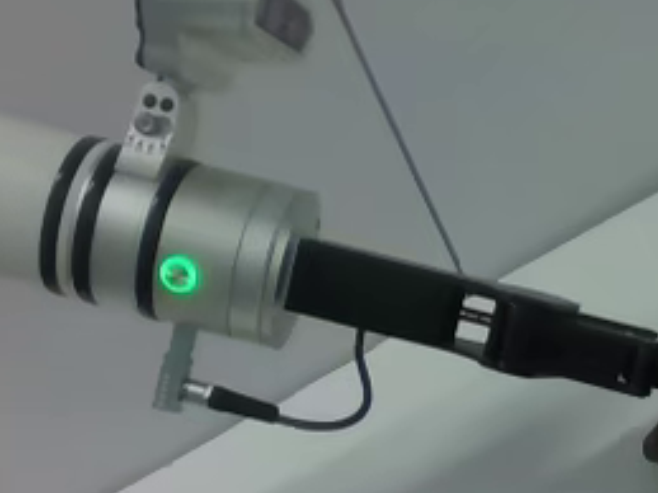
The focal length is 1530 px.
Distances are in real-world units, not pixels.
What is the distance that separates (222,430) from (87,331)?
93mm

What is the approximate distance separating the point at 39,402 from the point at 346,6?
0.269 metres

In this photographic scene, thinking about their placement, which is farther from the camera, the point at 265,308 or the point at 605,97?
the point at 605,97

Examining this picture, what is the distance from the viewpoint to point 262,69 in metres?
0.838

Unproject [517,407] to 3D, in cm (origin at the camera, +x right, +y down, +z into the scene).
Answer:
(8.5, 7.4, 69.3)

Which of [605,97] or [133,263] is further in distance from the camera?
[605,97]

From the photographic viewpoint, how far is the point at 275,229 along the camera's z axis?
1.658ft

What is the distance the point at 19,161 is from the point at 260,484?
290mm

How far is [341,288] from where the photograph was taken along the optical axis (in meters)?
0.508

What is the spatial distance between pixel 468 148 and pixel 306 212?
37.1 centimetres

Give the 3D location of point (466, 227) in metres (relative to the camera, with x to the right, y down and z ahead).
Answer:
(0.079, -0.011, 0.888)

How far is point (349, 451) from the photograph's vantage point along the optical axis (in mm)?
741

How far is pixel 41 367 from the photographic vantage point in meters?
0.825

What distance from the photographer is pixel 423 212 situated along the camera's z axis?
87.9 centimetres

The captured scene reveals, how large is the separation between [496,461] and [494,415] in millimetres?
54

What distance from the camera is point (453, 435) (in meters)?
0.696

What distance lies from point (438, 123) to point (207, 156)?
0.134 metres

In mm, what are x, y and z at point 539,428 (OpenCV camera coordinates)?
(91, 79, 658)

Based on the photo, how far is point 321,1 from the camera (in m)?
0.844

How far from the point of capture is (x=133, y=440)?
0.845 meters
